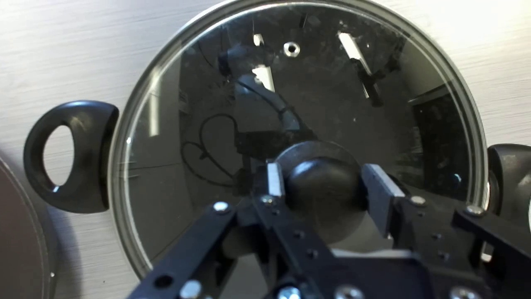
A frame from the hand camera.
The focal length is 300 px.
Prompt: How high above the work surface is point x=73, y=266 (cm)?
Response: 0 cm

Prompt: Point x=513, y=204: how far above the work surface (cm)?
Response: 13 cm

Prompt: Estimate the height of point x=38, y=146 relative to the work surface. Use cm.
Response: 10 cm

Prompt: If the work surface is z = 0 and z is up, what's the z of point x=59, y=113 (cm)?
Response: 10 cm

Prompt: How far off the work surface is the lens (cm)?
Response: 32 cm

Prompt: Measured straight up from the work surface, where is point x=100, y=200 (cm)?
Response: 10 cm

